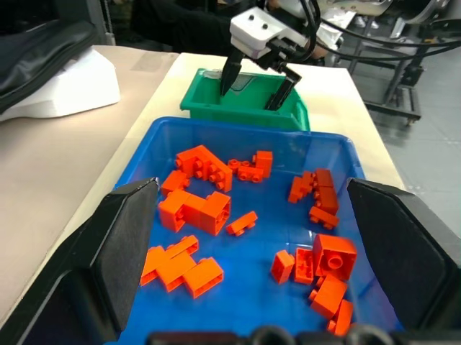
how wide the orange brick near x=205, y=276 is? Reply in plain English.
That'd be about 3.0 cm.
Please report the distance between the lens and the orange brick near x=205, y=276. Reply in plain English.
That's 23.1 cm.
